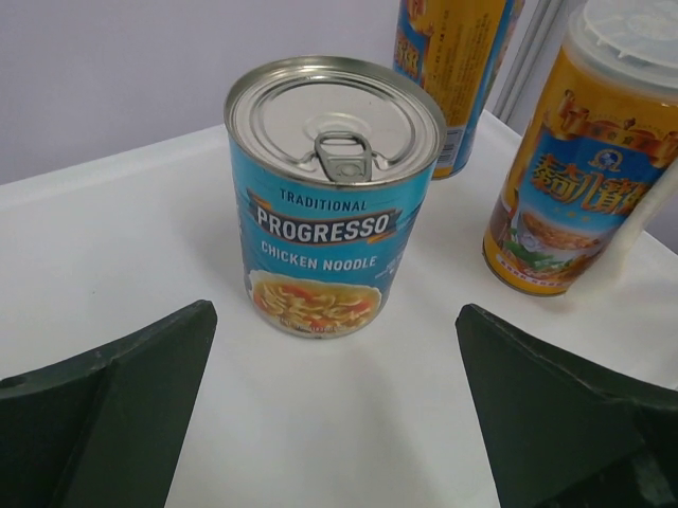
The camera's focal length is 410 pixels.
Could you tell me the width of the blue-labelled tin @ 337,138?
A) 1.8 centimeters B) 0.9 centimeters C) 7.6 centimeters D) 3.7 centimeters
C
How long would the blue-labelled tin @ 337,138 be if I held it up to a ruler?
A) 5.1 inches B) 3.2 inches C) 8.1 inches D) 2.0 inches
A
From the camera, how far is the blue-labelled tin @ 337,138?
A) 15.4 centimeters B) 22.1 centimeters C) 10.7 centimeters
A
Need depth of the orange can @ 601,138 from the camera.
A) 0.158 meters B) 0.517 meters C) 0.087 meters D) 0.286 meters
A
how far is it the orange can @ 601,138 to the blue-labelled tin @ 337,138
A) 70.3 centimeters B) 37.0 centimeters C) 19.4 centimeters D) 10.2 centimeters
D
